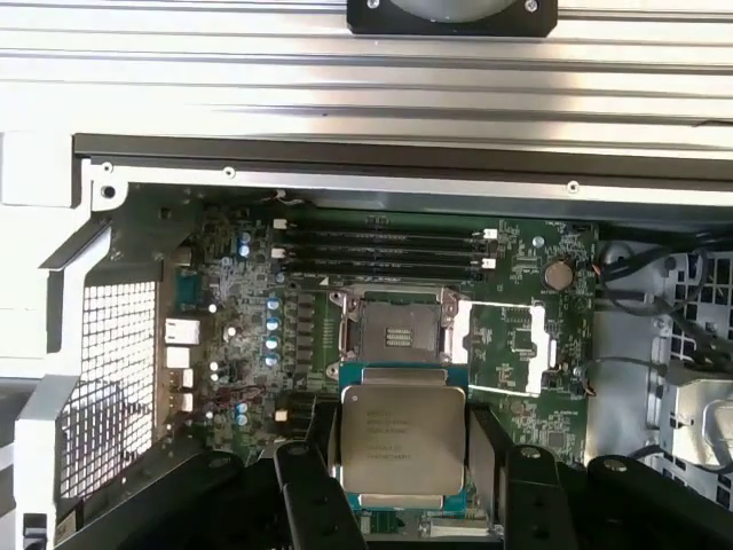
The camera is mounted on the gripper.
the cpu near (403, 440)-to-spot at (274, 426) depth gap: 0.170 meters.
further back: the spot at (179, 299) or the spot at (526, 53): The spot at (179, 299).
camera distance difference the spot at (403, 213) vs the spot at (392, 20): 0.152 meters.
